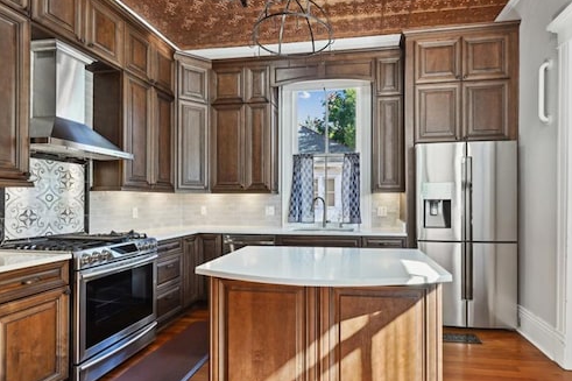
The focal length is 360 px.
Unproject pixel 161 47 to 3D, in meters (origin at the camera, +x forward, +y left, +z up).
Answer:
(4.00, 1.30, 1.51)

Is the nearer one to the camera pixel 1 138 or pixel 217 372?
pixel 217 372

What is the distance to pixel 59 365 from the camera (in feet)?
7.68

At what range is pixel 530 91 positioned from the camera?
3.10m

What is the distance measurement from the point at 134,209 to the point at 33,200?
1.17m

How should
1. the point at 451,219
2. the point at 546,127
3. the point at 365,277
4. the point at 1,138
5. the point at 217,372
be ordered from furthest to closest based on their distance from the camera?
the point at 451,219, the point at 546,127, the point at 1,138, the point at 217,372, the point at 365,277

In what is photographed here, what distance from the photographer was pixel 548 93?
2785 millimetres

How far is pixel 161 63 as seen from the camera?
401 centimetres

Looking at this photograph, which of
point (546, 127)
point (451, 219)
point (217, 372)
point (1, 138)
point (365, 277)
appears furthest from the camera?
point (451, 219)

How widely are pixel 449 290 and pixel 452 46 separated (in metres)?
2.42

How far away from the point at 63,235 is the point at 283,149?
249 cm

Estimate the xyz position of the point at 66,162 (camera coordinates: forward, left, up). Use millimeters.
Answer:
(3255, 1840, 234)

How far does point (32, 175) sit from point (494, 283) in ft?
13.2

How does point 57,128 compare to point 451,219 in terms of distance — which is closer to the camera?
point 57,128

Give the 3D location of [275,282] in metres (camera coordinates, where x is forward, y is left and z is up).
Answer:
(1.69, 0.04, -0.43)

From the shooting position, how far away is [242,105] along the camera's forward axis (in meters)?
4.35

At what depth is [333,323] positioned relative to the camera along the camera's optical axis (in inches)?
72.1

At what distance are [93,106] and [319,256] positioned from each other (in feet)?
8.63

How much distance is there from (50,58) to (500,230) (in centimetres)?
397

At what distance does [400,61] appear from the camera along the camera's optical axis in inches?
153

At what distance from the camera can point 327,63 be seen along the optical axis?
4.12 meters

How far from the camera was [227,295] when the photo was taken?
1.98 m

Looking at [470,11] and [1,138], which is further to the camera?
[470,11]
